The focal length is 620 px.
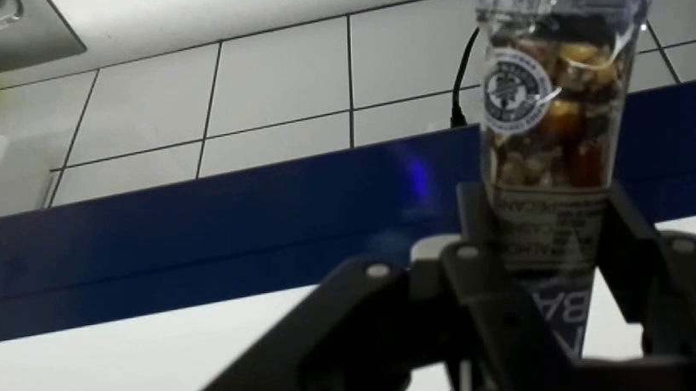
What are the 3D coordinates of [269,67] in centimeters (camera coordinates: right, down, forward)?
(-11.2, -18.6, 90.6)

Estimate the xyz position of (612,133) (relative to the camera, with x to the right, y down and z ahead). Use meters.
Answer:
(0.059, -0.014, 0.131)

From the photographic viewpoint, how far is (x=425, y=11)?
2.923 feet

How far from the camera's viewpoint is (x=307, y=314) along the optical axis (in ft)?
0.362

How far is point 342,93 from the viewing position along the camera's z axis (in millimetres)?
835

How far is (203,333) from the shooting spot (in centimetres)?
29.8

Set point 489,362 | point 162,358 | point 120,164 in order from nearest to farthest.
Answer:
point 489,362, point 162,358, point 120,164

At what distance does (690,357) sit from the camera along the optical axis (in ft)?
0.299

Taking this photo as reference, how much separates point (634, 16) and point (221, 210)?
0.750 feet

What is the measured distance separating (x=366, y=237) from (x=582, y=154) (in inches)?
6.01

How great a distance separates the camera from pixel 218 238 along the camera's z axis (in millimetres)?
299

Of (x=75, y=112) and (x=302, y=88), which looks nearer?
(x=302, y=88)

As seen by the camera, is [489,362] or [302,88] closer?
[489,362]

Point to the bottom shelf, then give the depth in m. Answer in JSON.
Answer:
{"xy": [48, 390], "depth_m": 0.336}

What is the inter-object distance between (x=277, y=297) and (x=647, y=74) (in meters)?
0.622

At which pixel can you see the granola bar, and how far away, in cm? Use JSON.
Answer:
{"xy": [558, 118], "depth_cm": 12.8}

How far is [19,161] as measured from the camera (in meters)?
0.838

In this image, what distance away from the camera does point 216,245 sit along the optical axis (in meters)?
0.297

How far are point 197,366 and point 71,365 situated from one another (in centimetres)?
5.6
